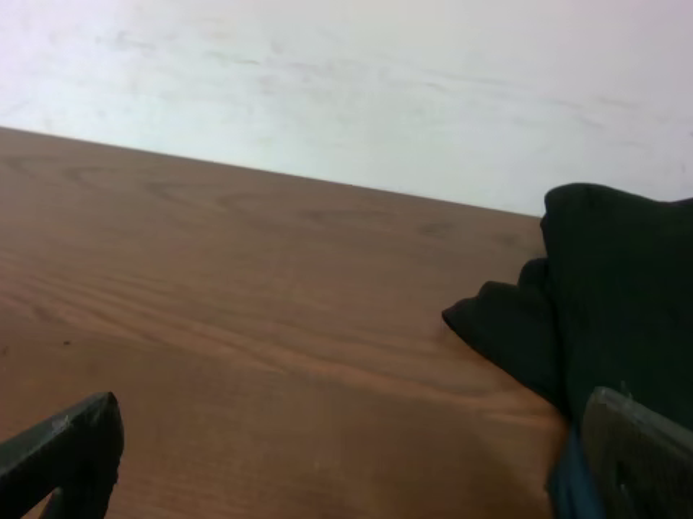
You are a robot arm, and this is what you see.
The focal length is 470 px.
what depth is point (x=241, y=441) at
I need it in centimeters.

28.6 centimeters

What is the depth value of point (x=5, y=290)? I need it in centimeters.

38.3 centimeters

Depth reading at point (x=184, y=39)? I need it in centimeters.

58.4 centimeters

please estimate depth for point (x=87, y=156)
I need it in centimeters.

63.1 centimeters

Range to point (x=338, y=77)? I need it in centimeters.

57.2 centimeters

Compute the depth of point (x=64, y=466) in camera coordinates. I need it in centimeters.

7.9 centimeters

